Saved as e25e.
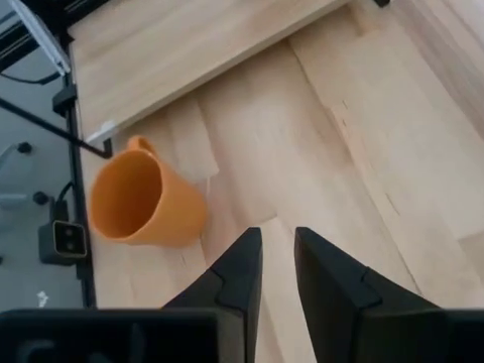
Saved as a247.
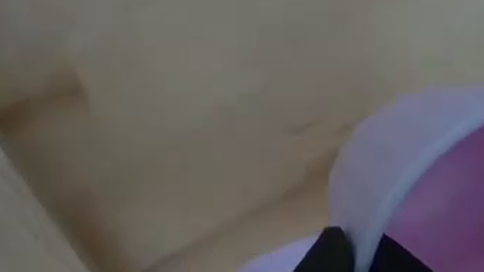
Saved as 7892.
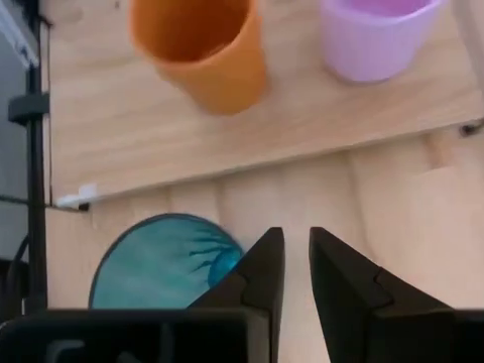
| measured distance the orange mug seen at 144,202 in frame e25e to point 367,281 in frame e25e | 12.7 inches |
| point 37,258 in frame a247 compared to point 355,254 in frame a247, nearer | point 355,254 in frame a247 |
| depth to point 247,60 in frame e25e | 16.7 inches |
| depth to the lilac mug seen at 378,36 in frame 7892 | 8.3 inches |
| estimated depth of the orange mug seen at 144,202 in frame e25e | 14.2 inches |
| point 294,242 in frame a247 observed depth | 8.6 inches |
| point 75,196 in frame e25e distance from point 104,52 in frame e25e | 8.1 inches |
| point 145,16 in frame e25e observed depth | 18.2 inches |
